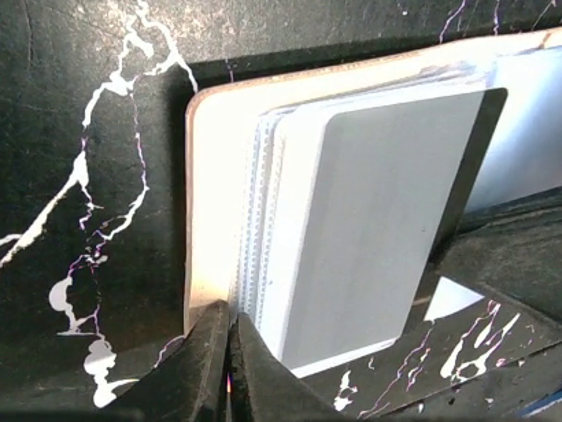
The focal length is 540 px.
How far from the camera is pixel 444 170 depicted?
15.0 centimetres

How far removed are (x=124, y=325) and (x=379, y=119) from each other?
0.081 metres

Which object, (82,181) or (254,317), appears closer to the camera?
(82,181)

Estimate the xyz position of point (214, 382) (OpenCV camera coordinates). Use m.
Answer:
(-0.012, 0.031, 0.093)

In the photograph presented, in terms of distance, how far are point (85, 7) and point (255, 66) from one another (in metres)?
0.037

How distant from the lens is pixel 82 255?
0.116 metres

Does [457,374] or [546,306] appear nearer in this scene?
[546,306]

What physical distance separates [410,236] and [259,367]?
0.253ft

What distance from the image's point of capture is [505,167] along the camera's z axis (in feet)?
0.553

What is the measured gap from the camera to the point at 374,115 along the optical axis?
127mm

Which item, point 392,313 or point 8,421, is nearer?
point 8,421

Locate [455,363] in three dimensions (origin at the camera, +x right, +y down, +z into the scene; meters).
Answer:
(0.082, 0.072, 0.257)

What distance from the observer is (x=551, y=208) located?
0.510 ft

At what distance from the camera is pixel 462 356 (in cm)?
25.6

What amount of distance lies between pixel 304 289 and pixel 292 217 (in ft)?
0.088

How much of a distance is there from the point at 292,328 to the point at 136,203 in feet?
0.211

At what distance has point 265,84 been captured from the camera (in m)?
0.112

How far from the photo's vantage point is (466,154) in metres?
0.151

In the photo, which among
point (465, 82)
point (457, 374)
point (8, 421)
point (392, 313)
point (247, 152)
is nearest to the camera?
point (8, 421)

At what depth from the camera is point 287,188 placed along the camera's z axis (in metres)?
0.128

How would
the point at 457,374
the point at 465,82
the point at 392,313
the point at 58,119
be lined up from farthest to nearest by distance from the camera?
1. the point at 457,374
2. the point at 392,313
3. the point at 465,82
4. the point at 58,119

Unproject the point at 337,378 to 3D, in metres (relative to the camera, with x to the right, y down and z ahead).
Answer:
(0.022, 0.065, 0.206)

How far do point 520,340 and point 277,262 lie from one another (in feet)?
0.639
